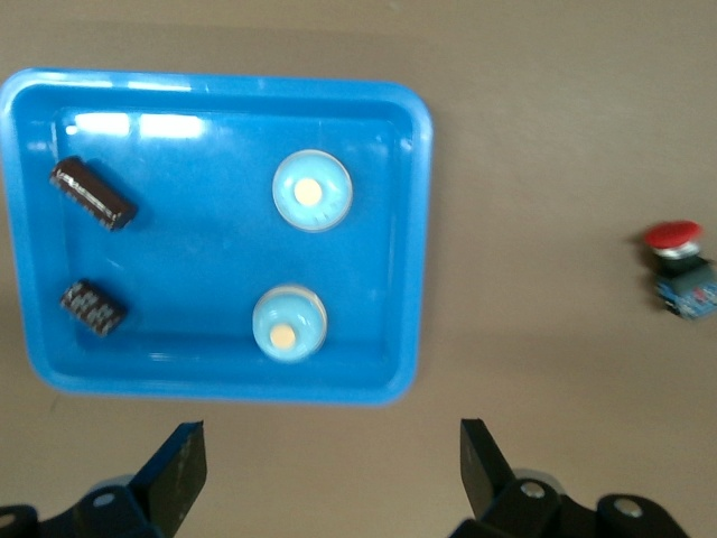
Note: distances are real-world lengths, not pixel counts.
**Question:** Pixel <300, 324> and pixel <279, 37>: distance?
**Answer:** My estimate is 22.9 centimetres.

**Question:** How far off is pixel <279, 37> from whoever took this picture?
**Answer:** It's about 34.3 centimetres away.

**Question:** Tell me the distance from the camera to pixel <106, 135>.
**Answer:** About 35.7 centimetres from the camera.

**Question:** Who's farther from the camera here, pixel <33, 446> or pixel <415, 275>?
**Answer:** That would be pixel <33, 446>.

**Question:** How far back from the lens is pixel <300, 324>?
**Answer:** The camera is 34.8 centimetres from pixel <300, 324>.

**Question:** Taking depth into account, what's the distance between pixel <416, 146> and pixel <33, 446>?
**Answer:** About 46.2 centimetres, straight-line.

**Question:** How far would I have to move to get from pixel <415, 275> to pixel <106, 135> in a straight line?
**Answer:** I'd say 28.0 centimetres.

